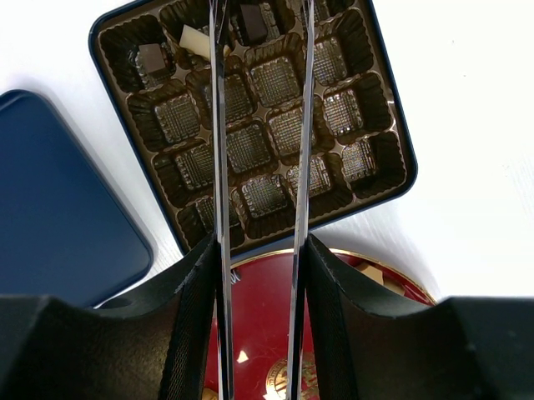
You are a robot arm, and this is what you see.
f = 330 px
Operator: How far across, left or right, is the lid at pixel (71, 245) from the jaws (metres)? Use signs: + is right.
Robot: -0.17
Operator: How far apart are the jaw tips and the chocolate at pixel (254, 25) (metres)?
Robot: 0.17
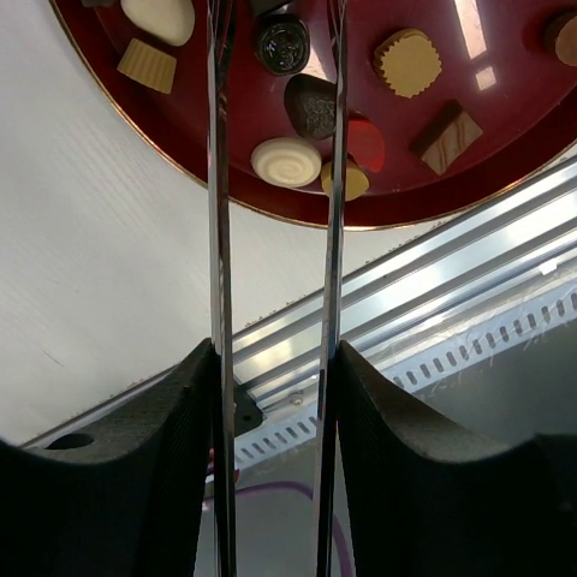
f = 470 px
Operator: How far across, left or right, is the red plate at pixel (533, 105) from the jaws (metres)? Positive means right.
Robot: 0.14
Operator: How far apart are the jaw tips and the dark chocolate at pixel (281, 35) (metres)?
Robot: 0.15
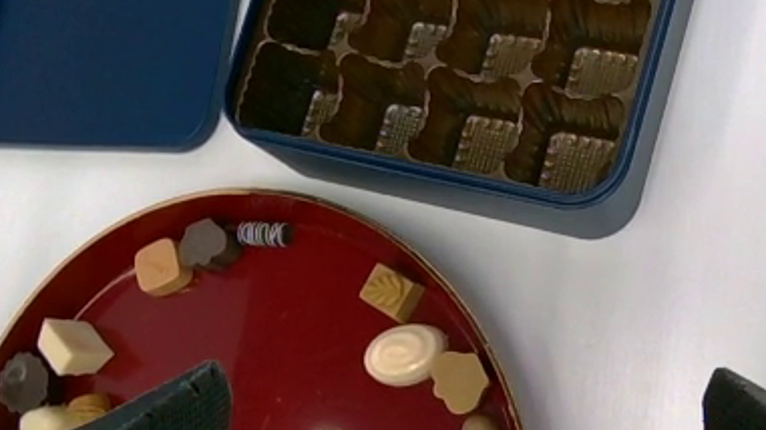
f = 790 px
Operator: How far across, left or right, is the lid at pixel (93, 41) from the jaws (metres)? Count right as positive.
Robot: -0.22
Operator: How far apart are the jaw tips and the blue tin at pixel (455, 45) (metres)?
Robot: 0.25
